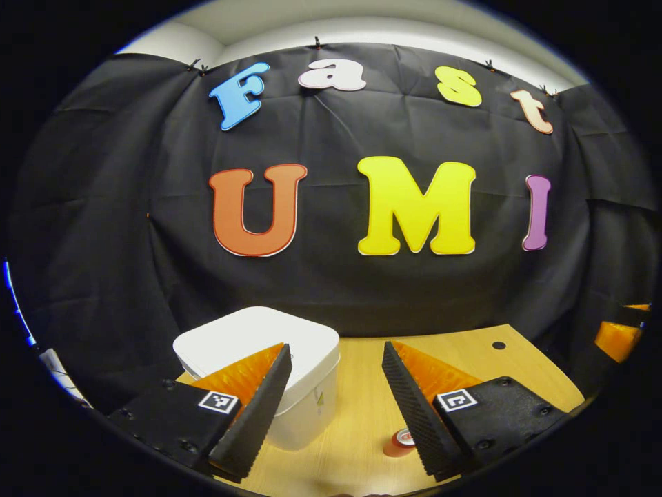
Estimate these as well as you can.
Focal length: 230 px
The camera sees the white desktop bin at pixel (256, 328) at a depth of 28.2 centimeters.
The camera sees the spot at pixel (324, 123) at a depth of 53.3 centimeters.
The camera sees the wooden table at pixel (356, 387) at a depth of 42.7 centimeters.
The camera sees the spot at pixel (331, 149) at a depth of 53.8 centimeters.
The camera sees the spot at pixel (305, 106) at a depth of 53.5 centimeters.
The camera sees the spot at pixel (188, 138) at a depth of 55.7 centimeters.
